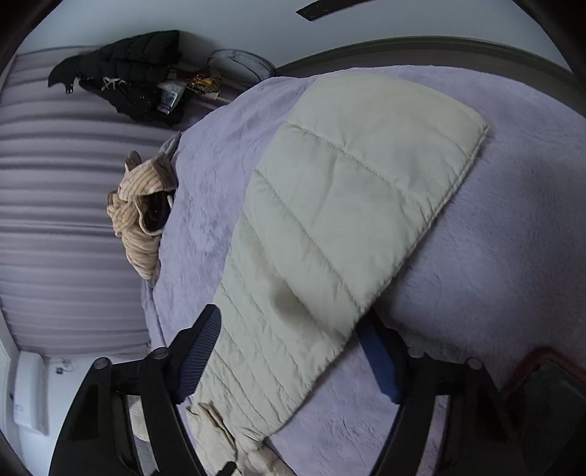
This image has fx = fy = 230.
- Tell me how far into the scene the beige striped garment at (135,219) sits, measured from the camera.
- 690mm.
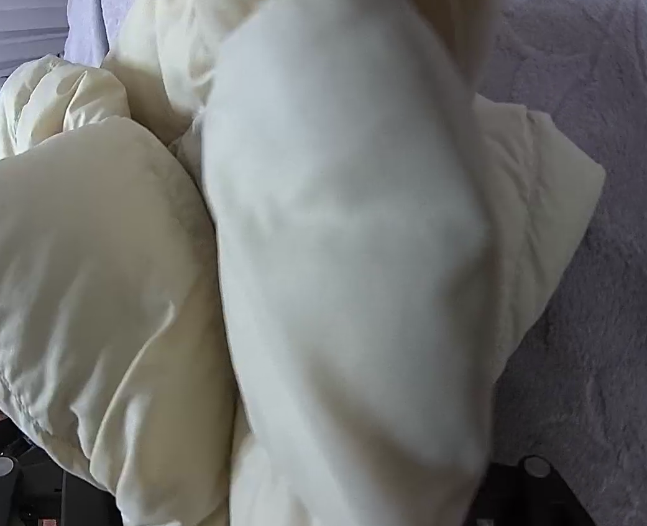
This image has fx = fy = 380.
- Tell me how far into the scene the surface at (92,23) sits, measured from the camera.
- 439mm.
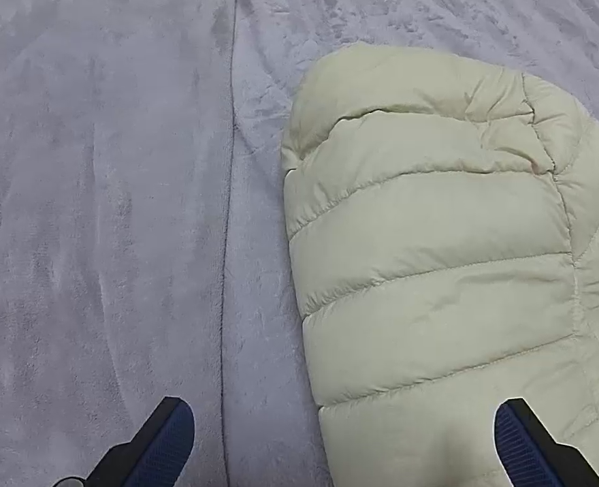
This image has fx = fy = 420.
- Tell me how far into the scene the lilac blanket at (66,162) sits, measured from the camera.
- 283mm.
